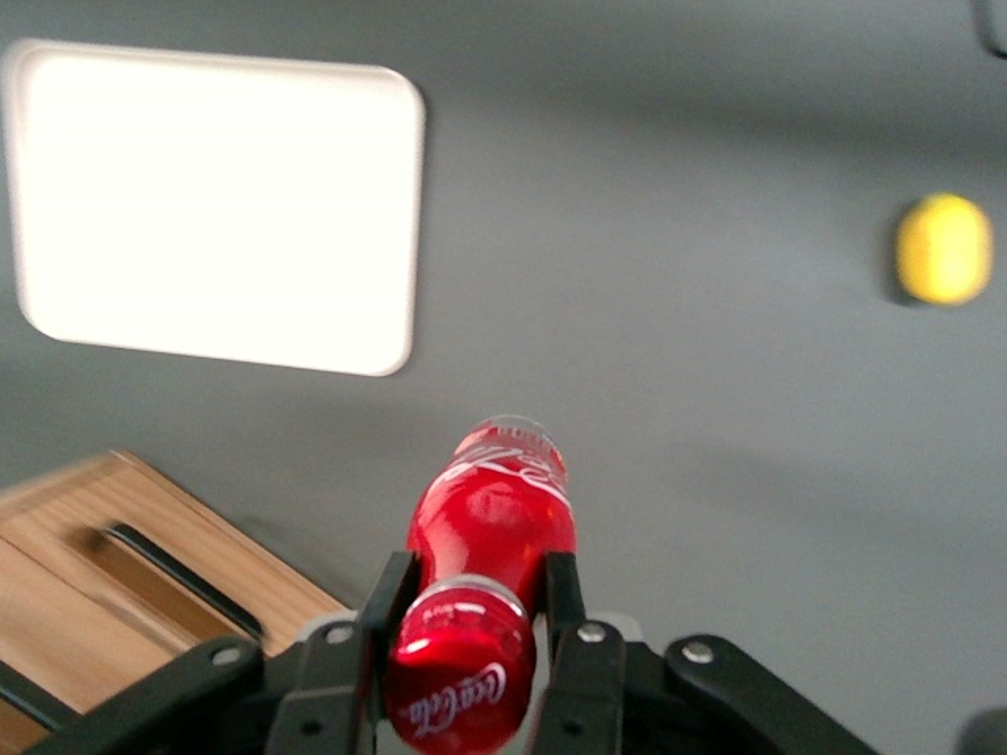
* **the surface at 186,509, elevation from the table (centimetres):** 2.3
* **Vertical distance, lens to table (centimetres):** 54.8
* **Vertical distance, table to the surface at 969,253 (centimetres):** 3.2
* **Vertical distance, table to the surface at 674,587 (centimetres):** 0.0
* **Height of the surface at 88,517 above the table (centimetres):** 9.8
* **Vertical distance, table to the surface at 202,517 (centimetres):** 1.8
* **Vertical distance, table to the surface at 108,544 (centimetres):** 11.2
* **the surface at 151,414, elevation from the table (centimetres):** 0.0
